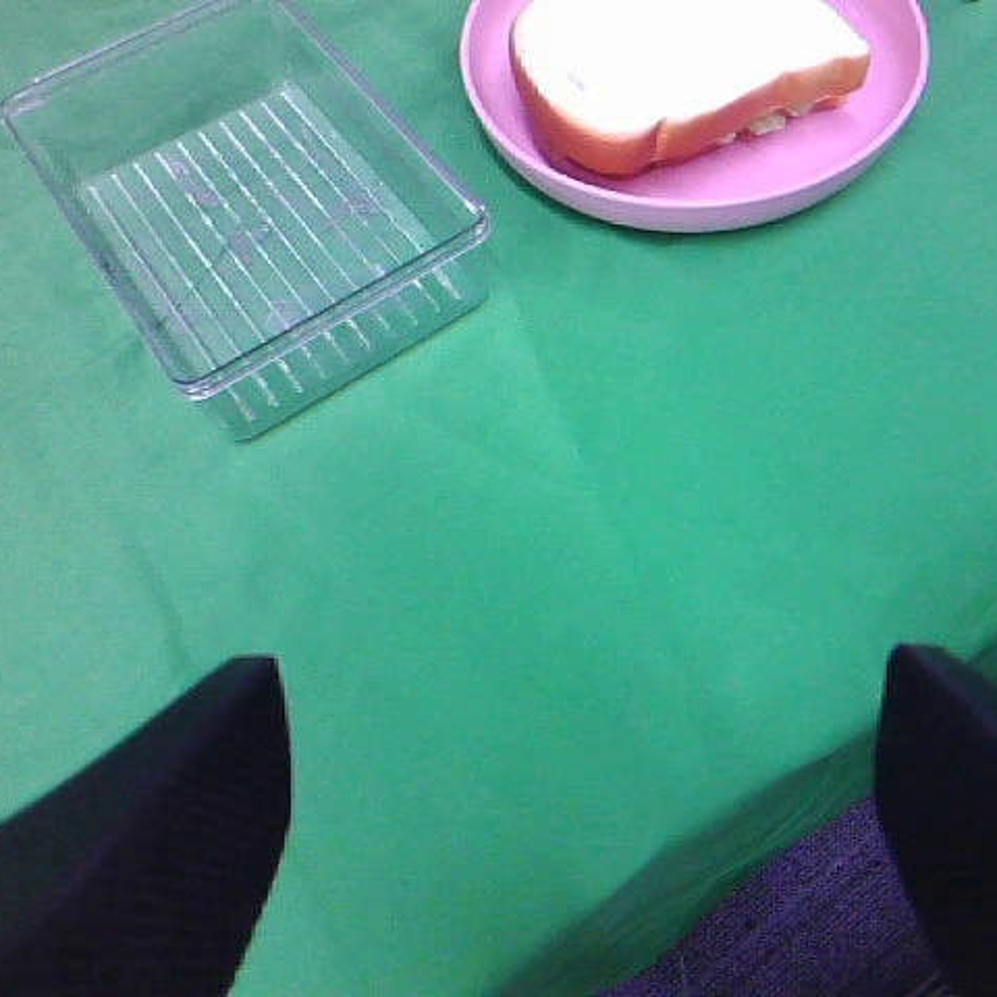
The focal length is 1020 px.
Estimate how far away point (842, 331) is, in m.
0.420
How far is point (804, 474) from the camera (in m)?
0.388
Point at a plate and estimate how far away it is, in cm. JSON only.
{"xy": [752, 181], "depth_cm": 45.6}
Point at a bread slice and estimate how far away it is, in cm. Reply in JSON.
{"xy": [632, 84], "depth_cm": 45.1}
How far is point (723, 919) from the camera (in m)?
0.941
